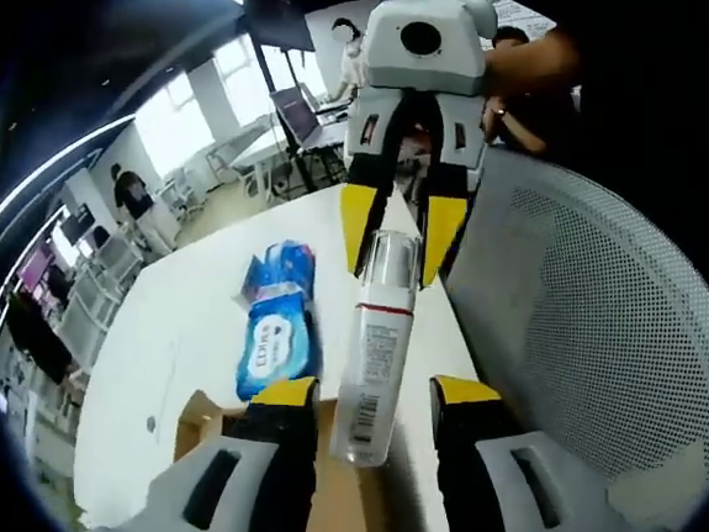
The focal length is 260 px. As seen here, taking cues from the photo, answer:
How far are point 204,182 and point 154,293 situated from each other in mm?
4751

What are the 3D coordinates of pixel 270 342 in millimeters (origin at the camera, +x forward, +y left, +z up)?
(361, 126, -112)

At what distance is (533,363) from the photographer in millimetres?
209

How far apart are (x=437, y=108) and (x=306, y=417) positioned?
0.178 m

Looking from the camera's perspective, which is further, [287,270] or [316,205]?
[316,205]

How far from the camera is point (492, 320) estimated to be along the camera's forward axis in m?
0.278

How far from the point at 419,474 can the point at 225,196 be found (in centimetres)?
467.1

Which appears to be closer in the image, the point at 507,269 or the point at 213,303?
the point at 507,269

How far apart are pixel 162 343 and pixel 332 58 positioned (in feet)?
14.743

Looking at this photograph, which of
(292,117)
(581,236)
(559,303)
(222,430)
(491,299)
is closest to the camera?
(581,236)

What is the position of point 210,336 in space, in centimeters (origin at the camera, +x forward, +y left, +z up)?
(46.4, 29.9, -14.3)

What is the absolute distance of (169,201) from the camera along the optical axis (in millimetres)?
3544

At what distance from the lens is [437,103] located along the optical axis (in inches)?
5.36

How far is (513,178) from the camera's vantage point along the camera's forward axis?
0.755 feet

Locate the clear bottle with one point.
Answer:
(375, 347)

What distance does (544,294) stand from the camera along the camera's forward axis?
0.202 metres

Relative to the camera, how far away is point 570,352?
0.540 ft

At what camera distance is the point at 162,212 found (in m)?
3.134
